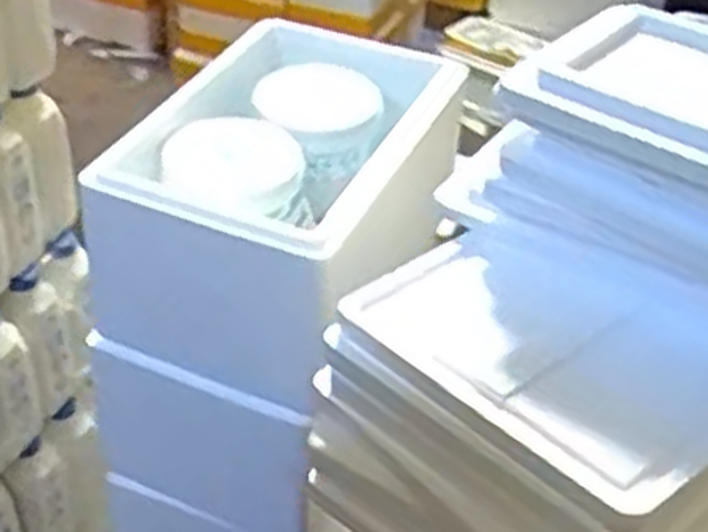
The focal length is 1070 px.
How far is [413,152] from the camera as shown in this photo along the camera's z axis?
1.041 m

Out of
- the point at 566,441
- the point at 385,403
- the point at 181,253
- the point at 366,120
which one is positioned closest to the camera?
the point at 566,441

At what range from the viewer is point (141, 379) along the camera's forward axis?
1.103m

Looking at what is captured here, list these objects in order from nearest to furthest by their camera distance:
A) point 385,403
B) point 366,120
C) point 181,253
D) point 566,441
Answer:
point 566,441 → point 385,403 → point 181,253 → point 366,120

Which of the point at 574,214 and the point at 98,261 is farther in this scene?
the point at 98,261

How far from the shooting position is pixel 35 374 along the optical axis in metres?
1.177

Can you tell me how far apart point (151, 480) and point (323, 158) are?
14.65 inches

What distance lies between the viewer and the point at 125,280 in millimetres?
903

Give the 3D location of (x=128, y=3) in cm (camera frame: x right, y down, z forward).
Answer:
(-54.2, -63.1, 251.9)

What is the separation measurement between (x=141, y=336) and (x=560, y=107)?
441mm

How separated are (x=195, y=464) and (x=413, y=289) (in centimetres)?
45.5

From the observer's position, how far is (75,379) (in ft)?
4.124

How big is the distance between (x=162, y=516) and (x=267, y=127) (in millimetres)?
420

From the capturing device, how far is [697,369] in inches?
28.05

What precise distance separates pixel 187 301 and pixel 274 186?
0.414 feet

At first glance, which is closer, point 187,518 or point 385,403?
point 385,403

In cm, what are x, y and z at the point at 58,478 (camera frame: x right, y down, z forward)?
(-35.1, 25.3, 126.4)

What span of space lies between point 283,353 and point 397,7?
1326mm

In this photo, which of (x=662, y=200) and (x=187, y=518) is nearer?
(x=662, y=200)

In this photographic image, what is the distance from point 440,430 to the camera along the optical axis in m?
0.640

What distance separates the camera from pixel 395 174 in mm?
1050

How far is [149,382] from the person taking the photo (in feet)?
3.587

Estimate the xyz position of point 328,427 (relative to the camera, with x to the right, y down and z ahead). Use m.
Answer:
(-0.017, 0.104, 0.701)
